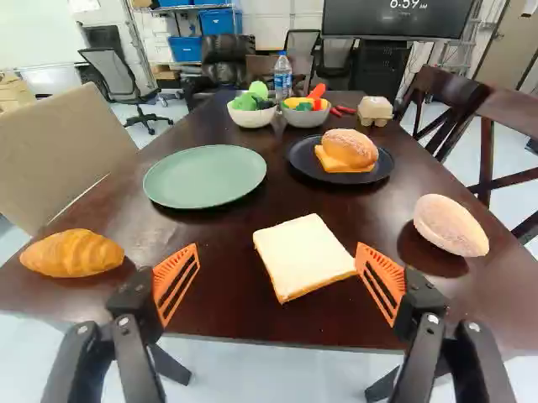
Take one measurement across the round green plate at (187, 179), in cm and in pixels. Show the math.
Physical span ≈ 25.3 cm
Edges: (143, 187), (266, 167)
Apparent span = √((266 - 143)² + (187 - 167)²) = 125 px
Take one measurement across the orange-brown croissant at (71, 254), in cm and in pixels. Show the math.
Physical span ≈ 6.5 cm
Edges: (71, 229), (71, 278)
Apparent span = 278 - 229 = 49 px
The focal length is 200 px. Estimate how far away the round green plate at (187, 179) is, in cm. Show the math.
Depth = focal length · physical span / apparent span = 200 · 25.3 / 125 = 40.5 cm
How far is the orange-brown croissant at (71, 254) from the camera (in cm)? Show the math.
Depth = focal length · physical span / apparent span = 200 · 6.5 / 49 = 26.5 cm
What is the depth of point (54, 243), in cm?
25.1
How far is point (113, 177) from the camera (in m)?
0.454
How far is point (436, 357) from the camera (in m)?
0.088
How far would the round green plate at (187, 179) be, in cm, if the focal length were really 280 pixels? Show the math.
Depth = focal length · physical span / apparent span = 280 · 25.3 / 125 = 56.7 cm
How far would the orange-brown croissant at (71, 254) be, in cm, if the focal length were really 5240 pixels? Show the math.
Depth = focal length · physical span / apparent span = 5240 · 6.5 / 49 = 695.1 cm
